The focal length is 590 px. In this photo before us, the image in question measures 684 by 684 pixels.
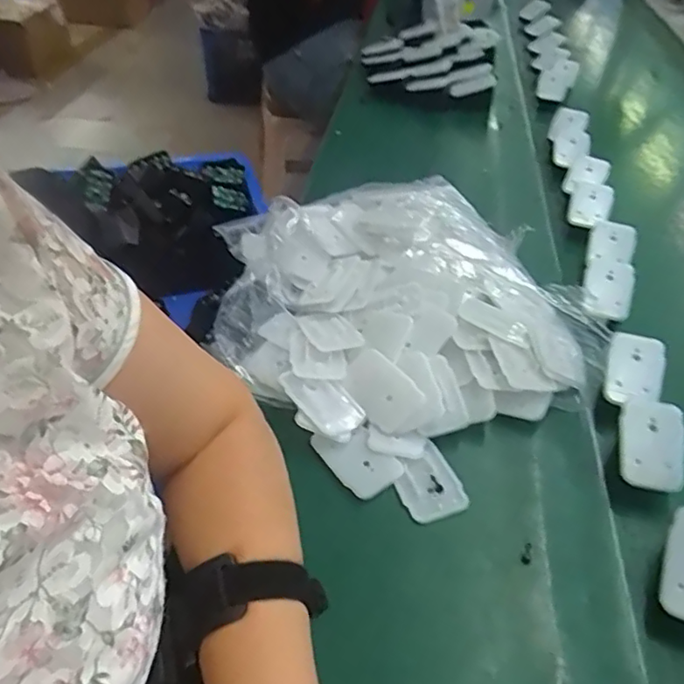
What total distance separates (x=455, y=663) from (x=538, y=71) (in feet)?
3.110

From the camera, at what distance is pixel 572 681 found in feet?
1.059

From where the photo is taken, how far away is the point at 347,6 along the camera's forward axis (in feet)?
4.024

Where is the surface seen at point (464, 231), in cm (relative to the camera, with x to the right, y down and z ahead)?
(11.9, -10.7, 57.5)

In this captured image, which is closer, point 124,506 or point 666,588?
point 124,506

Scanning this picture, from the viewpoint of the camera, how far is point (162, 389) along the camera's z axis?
32.4 cm

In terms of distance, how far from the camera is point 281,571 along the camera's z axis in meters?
0.310

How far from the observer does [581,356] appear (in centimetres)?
46.0

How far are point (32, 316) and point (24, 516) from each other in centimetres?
6.8

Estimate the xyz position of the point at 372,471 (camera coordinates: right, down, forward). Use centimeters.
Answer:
(2.2, 9.5, 42.6)

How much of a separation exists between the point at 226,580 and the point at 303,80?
1261 mm

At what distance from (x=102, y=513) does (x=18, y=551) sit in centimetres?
3.6

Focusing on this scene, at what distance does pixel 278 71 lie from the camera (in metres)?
1.382

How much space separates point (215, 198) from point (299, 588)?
71.4 centimetres

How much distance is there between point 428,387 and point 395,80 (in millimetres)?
626

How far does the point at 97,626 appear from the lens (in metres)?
0.210

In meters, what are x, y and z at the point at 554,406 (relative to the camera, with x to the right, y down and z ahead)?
(0.174, 0.053, 0.471)

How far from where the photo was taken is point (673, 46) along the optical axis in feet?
3.453

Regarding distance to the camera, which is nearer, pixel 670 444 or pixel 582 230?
pixel 670 444

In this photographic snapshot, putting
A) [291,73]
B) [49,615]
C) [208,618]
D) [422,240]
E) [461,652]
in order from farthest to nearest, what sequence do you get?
[291,73]
[422,240]
[461,652]
[208,618]
[49,615]

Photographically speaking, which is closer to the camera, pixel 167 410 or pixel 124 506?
pixel 124 506

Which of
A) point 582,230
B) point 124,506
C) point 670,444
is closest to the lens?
point 124,506

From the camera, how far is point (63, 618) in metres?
0.198
